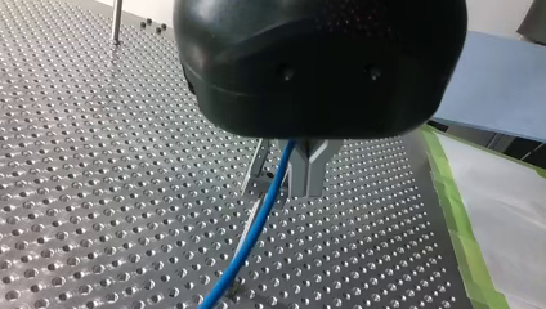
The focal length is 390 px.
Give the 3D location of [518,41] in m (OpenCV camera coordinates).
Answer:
(0.689, -0.357, 1.120)

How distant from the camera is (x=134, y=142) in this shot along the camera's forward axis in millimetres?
448

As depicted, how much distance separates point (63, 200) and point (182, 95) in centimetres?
26.1

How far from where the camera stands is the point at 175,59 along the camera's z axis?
26.13 inches

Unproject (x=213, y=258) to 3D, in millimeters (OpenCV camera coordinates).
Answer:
(-57, 82, 350)

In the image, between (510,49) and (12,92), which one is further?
(510,49)

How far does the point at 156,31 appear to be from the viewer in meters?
0.737

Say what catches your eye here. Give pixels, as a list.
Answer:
- blue cable (258, 223)

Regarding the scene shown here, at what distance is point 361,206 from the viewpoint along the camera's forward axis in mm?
491

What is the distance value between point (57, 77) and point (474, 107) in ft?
2.612

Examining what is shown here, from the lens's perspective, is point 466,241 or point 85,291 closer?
point 85,291

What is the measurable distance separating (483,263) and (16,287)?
1.581 ft

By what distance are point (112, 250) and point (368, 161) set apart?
0.395 meters

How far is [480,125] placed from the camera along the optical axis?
81.6 centimetres

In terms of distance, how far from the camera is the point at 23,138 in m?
0.396

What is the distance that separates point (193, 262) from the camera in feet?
1.115

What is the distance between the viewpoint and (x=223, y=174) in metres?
0.454

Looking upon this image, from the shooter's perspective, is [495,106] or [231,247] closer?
[231,247]
